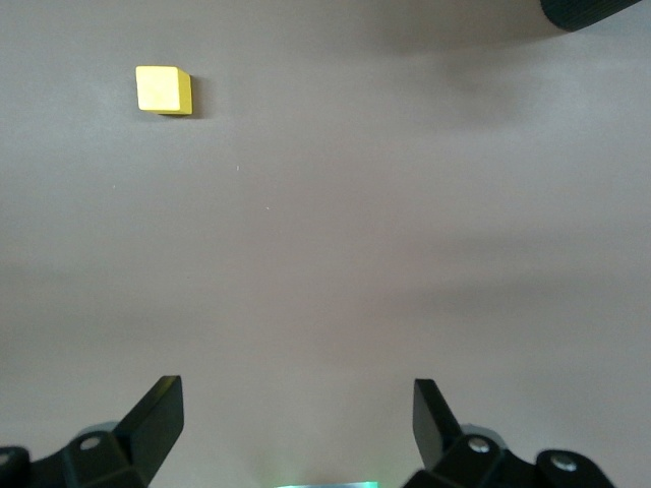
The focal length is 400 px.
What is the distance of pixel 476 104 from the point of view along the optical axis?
0.521 m

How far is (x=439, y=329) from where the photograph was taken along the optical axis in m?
0.592

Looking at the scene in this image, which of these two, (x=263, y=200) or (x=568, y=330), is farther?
(x=568, y=330)

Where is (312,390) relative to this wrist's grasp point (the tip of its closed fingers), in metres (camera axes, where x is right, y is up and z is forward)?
(-0.013, -0.167, 0.449)

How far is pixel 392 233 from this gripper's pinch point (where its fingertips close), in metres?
0.415

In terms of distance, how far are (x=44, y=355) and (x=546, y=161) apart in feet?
2.585

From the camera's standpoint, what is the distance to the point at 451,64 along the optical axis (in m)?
0.509

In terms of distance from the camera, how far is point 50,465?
0.103m

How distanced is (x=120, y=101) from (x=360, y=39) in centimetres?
32.4

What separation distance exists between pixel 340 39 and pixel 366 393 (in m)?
0.512

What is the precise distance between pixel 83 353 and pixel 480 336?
1.980 ft

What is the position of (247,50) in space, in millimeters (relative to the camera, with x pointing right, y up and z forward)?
(-103, 251, 503)

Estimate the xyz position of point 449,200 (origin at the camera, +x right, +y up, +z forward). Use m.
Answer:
(0.169, 0.063, 0.549)

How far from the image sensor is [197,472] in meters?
0.645

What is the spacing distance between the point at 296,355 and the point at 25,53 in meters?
0.543

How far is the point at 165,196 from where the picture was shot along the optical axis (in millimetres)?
543

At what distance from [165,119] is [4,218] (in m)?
0.271

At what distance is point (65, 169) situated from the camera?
1.746 feet

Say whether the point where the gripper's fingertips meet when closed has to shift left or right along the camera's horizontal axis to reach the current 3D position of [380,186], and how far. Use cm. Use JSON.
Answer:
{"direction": "right", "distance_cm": 8.4}

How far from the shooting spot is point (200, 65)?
1.660 ft

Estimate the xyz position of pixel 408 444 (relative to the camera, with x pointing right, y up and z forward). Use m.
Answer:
(0.131, -0.325, 0.637)

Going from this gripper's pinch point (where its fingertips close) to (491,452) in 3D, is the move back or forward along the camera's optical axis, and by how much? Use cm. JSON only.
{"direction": "back", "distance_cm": 6.2}

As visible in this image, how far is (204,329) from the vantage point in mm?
588

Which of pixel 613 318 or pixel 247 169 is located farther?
pixel 613 318

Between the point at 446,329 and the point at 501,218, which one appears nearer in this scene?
the point at 501,218
